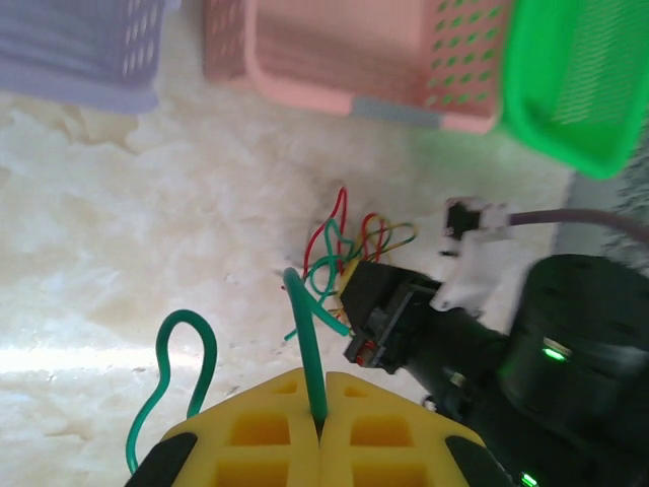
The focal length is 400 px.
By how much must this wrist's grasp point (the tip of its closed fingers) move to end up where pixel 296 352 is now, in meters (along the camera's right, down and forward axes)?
(-0.019, 0.057, 0.250)

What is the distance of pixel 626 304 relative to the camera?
15.7 centimetres

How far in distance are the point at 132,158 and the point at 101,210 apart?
36 millimetres

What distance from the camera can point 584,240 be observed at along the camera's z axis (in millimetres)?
615

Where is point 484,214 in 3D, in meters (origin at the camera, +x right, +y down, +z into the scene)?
(0.102, -0.020, 0.243)

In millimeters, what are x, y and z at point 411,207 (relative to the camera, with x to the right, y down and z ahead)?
(91, -38, 389)

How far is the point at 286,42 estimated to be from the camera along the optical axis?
27.7cm

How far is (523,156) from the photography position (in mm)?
486

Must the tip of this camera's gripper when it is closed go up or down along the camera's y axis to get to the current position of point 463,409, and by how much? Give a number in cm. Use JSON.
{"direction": "down", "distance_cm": 5.4}

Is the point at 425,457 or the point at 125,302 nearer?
the point at 425,457

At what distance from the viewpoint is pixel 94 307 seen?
0.800ft

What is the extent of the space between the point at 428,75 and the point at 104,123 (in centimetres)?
25.7

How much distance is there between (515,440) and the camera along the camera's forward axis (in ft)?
0.609

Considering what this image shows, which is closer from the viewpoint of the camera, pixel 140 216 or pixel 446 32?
pixel 140 216

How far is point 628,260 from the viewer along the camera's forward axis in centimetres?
57.0

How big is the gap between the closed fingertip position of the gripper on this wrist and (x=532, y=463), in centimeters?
14.4

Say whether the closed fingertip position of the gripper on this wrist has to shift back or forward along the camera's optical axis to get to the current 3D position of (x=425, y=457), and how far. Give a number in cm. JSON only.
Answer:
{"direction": "back", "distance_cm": 3.5}

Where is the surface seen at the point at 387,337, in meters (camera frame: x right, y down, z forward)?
(0.043, 0.056, 0.247)

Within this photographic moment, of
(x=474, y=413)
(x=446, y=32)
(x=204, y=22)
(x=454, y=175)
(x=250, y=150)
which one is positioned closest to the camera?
(x=474, y=413)

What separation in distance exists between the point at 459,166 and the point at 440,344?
0.796 feet

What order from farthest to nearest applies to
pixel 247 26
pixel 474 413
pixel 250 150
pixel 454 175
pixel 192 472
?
pixel 454 175 > pixel 250 150 > pixel 474 413 > pixel 247 26 > pixel 192 472

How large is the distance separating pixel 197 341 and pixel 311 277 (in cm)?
10.4

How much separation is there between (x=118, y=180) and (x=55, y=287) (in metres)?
0.072

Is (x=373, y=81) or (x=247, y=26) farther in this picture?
(x=373, y=81)

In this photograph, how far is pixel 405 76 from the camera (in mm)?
344

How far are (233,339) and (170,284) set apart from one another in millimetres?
68

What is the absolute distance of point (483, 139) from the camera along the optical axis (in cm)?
43.2
